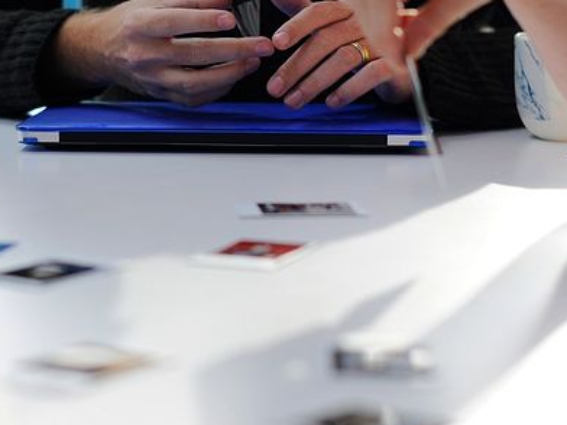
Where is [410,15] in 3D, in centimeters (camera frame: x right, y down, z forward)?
(11, -17, 132)

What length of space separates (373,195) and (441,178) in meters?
0.13

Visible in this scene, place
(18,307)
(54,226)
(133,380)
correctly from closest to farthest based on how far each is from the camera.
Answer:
(133,380), (18,307), (54,226)

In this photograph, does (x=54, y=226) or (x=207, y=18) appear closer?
(x=54, y=226)

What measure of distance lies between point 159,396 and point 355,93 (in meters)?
0.95

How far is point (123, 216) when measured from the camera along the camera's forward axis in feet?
4.18

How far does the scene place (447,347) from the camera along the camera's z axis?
92 cm

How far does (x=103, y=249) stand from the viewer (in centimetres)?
115

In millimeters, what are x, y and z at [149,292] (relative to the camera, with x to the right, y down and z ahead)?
(-90, 54, 1019)

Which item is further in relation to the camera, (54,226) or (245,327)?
(54,226)

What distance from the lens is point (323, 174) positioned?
4.86 ft

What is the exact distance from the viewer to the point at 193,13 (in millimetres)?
1694

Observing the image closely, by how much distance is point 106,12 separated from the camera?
1.81m

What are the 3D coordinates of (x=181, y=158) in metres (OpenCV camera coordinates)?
(-0.11, -0.06, 1.57)

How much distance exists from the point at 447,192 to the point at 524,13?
20 centimetres

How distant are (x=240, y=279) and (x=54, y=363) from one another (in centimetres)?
24

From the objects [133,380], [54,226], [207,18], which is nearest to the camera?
[133,380]

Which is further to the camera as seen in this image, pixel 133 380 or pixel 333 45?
pixel 333 45

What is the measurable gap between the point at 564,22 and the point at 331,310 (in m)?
0.60

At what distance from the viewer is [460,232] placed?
4.08 ft

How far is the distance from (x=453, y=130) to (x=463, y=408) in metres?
1.02

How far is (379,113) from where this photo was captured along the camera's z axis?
175 centimetres

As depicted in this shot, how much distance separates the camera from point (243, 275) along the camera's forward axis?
1.07 m
